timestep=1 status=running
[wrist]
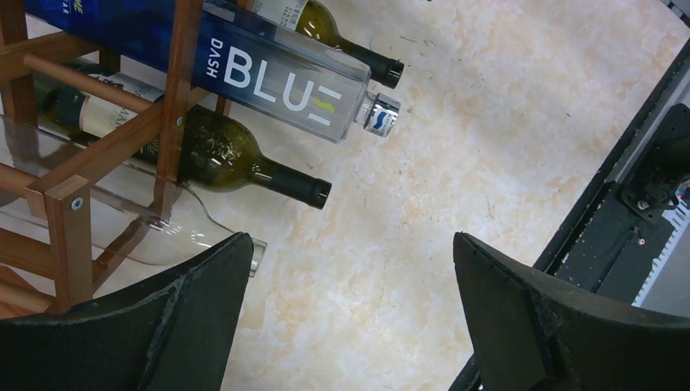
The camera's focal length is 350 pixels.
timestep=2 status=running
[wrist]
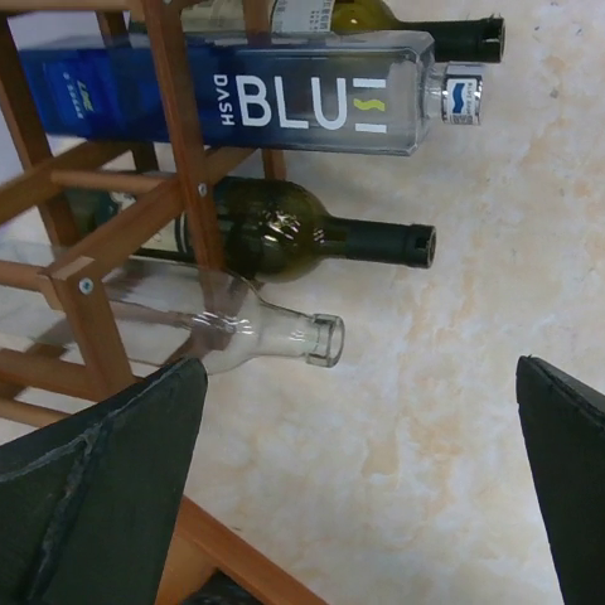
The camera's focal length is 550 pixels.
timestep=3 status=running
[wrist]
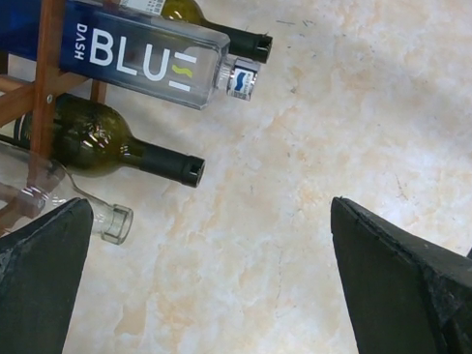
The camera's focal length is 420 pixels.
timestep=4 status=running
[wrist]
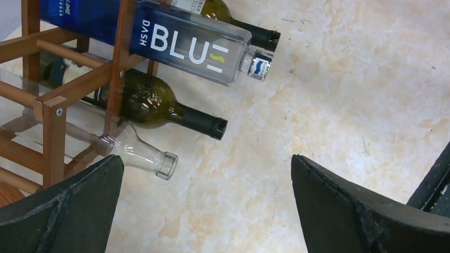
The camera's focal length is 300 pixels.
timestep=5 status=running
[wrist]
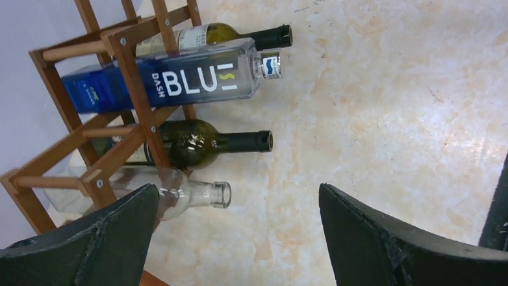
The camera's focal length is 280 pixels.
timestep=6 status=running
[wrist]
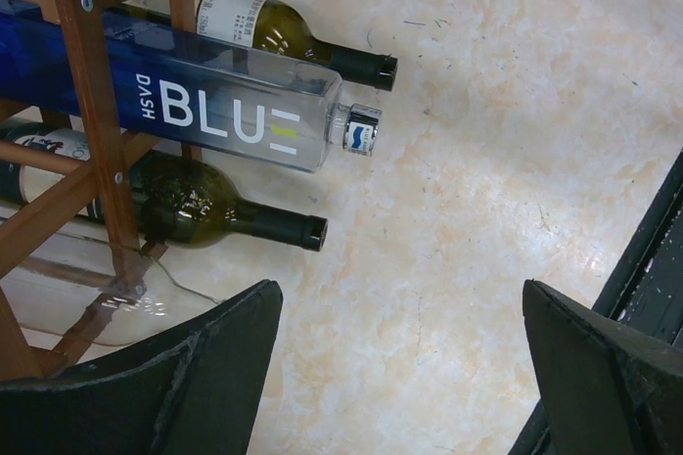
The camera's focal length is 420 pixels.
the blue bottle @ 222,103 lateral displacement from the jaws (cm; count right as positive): -11
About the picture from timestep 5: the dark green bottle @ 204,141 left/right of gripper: left
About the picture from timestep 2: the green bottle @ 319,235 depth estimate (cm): 37
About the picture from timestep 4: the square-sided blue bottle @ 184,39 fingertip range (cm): 22
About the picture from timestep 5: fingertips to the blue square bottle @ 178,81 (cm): 23
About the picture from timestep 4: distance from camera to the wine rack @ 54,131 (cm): 26
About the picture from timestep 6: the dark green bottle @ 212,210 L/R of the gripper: left
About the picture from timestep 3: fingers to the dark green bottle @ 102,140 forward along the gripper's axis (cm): 18
